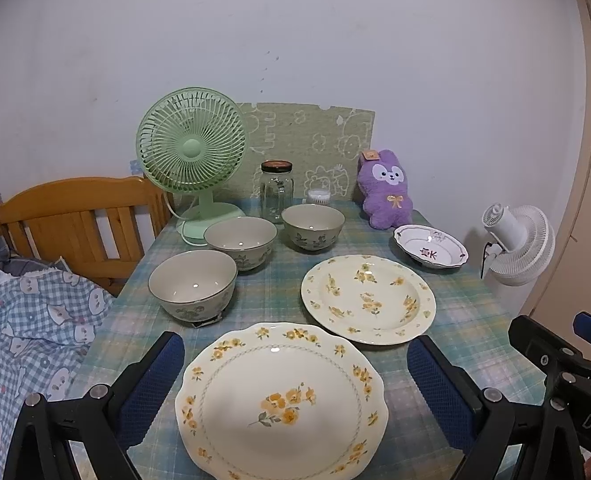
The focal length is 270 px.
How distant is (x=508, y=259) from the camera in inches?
26.93

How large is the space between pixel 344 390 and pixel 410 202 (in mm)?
535

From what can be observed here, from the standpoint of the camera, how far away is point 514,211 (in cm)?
72.4

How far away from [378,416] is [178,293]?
1.021 ft

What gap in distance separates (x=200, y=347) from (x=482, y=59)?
1046 mm

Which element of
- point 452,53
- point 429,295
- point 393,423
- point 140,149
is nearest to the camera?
point 393,423

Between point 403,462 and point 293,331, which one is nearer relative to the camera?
point 403,462

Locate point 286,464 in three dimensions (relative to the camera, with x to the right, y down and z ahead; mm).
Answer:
(-8, 209, 192)

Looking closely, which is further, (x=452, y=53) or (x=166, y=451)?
(x=452, y=53)

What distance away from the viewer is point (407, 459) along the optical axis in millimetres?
196

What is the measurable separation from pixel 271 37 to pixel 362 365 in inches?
28.63

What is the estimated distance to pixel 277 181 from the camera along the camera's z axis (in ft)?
1.978

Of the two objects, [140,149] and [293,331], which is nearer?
[293,331]

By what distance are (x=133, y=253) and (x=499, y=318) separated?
99.7 centimetres

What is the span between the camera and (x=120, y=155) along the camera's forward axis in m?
0.657

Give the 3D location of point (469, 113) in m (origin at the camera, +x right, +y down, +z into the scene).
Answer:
(0.542, -0.407, 0.661)

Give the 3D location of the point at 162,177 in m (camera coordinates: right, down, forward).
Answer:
(-0.256, -0.124, 0.474)

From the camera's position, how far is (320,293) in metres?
0.401

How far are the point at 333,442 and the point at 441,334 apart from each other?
24.1 cm

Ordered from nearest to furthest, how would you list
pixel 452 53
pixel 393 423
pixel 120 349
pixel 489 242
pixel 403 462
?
pixel 403 462 < pixel 393 423 < pixel 120 349 < pixel 452 53 < pixel 489 242

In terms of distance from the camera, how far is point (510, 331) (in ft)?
0.372

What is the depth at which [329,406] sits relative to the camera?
0.254 meters

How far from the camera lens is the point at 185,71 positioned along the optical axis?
57.3cm
